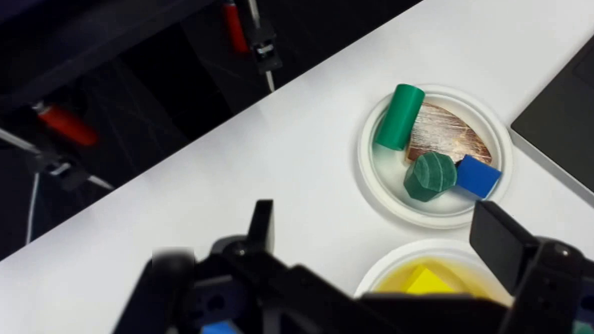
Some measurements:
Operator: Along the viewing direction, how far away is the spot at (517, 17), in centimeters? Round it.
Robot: 42 cm
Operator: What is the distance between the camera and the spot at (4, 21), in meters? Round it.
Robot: 0.25 m
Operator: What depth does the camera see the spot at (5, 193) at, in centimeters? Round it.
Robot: 117 cm
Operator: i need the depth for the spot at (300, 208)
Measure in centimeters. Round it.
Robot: 37 cm
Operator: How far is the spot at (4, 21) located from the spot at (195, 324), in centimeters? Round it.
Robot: 26 cm
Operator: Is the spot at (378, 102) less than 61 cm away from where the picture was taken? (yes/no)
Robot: Yes
